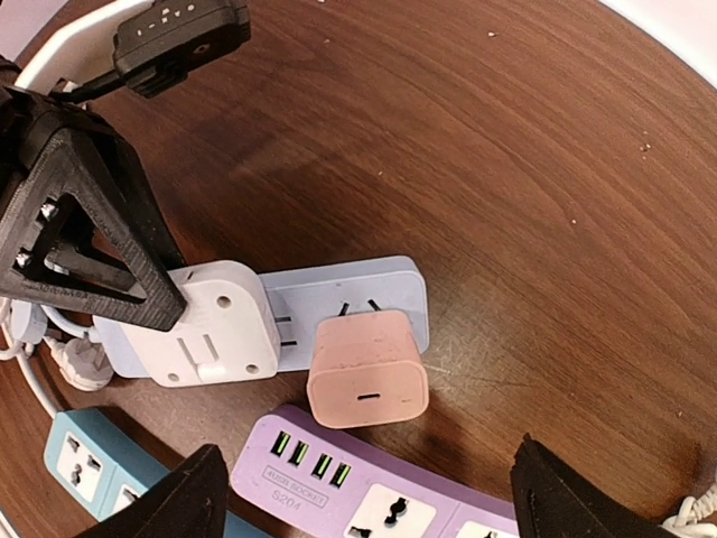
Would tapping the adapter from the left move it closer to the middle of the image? yes
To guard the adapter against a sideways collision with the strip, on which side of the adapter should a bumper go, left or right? right
